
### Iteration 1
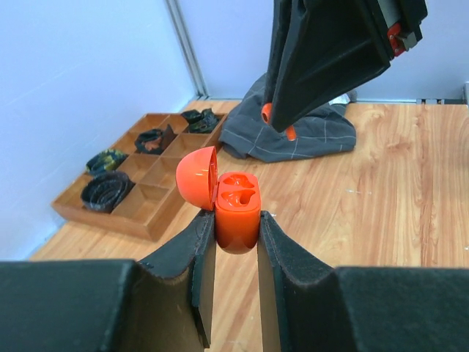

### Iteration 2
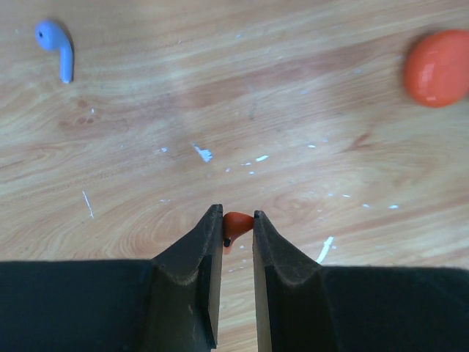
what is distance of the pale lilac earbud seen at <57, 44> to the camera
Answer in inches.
6.4
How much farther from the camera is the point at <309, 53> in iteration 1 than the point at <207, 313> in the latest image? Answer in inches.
3.9
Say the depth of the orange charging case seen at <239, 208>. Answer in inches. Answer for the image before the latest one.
4.7
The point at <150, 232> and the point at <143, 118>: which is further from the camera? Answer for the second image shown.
point at <150, 232>
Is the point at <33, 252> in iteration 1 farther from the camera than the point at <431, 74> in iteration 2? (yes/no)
yes
